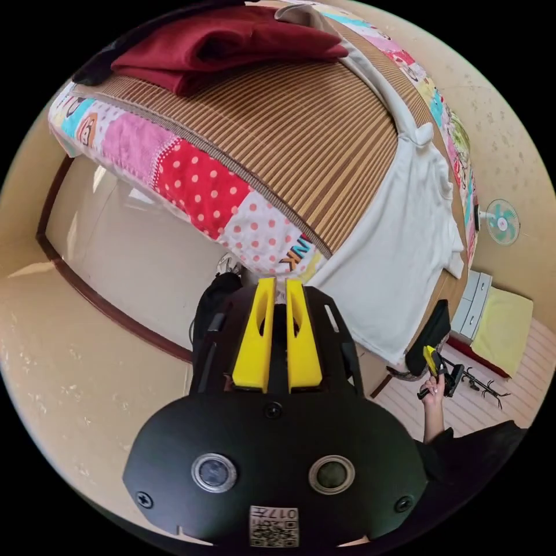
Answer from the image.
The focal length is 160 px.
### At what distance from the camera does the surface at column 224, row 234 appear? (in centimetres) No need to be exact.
22cm

